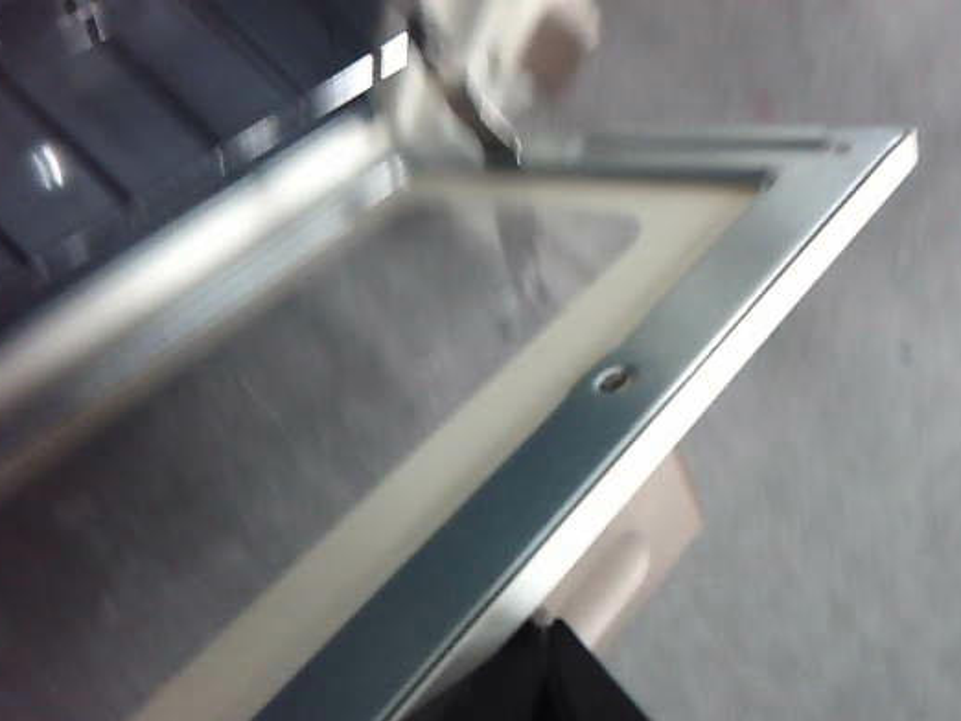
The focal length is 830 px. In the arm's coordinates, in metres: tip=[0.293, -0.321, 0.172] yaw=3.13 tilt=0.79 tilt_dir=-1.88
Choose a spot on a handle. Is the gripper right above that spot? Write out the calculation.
Handle: at (652, 534)
Where the gripper would land: (414, 717)
Gap right in the picture ~ 0.030 m
Gap up in the picture ~ 0.026 m
Picture right, in the arm's axes = (cos(yaw), sin(yaw)) = (cos(3.13), sin(3.13)) = (-1.000, 0.012)
Picture up, in the arm's axes = (-sin(yaw), cos(yaw)) = (-0.012, -1.000)
Move = gap right * picture right + gap up * picture up = 0.030 * (-1.000, 0.012) + 0.026 * (-0.012, -1.000) = (-0.030, -0.026) m
Target = tip + move = (0.293, -0.321) + (-0.030, -0.026) = (0.263, -0.347) m
Length of the move = sqrt((-0.030)**2 + (-0.026)**2) = 0.040 m
Lined up (within 0.02 m)? 0.040 >= 0.02, so no
